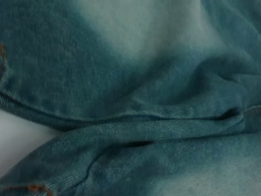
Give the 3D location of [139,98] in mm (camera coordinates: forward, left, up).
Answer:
(277, -5, 0)

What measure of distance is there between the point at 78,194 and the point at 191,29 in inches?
7.73

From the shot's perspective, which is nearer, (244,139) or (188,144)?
(188,144)

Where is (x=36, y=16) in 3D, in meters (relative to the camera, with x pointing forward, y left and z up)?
(0.249, 0.054, 0.047)

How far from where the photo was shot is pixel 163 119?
28.0 centimetres

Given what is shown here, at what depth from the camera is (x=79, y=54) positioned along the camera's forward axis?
26.6 centimetres

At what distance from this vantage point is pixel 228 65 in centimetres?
40.4

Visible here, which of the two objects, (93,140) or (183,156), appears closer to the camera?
(93,140)

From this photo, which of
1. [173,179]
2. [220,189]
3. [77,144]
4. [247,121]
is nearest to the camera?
[77,144]

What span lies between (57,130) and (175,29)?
154mm

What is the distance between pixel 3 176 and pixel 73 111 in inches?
2.40

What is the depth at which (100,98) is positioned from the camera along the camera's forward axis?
267 millimetres

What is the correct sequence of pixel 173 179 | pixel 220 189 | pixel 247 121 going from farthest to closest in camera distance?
pixel 247 121
pixel 220 189
pixel 173 179

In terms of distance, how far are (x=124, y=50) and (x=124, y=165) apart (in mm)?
98

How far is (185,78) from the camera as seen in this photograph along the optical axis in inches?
13.11

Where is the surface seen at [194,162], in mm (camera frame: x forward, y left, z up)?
(294, -42, -42)

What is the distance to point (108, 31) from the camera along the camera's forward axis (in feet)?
0.97

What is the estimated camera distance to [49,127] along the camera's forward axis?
232 millimetres

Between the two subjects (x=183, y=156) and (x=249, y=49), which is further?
(x=249, y=49)

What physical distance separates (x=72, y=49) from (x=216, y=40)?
17.5 centimetres

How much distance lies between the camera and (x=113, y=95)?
0.909 ft

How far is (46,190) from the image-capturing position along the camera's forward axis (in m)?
0.18
